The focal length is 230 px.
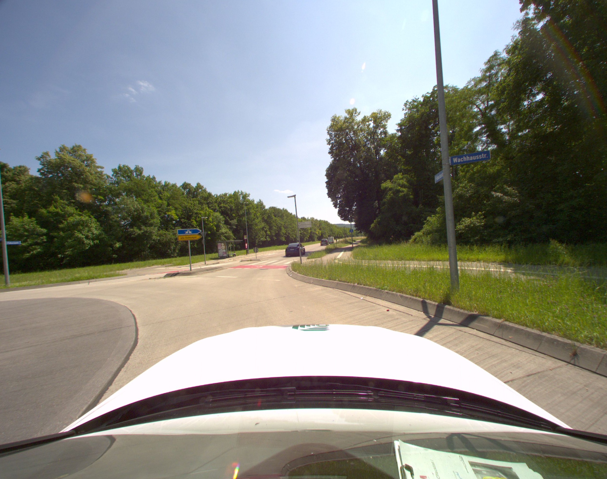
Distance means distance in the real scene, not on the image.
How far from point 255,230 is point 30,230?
3879 centimetres

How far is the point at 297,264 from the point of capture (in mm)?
11730

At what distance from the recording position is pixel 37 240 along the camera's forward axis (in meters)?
27.9

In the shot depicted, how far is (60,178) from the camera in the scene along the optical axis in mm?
32584

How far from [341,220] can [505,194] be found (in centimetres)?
2536

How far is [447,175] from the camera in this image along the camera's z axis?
5.22 m

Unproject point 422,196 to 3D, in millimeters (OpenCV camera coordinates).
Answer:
(16433, -5913, 32456)

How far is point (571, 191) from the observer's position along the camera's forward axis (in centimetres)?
1069

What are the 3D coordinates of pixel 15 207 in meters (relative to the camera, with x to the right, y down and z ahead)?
(-42.40, -4.47, 32.96)

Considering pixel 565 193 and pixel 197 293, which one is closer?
pixel 197 293

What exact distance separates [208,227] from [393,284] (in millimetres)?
42386

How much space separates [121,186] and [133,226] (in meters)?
6.29

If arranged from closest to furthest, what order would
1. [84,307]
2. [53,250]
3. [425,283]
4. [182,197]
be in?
[425,283] < [84,307] < [53,250] < [182,197]

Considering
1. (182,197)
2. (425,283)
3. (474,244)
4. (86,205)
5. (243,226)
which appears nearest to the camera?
(425,283)

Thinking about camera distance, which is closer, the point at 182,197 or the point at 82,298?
the point at 82,298

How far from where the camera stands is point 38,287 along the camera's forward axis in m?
13.8

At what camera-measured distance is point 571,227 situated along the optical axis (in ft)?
36.5

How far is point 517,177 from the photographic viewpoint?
1327 centimetres

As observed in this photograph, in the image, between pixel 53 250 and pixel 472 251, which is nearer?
pixel 472 251

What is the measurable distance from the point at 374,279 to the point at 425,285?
1.44 metres

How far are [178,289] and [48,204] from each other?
128ft

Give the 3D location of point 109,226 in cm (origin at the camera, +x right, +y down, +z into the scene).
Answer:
(-3056, -186, 3505)

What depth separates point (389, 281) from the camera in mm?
5959
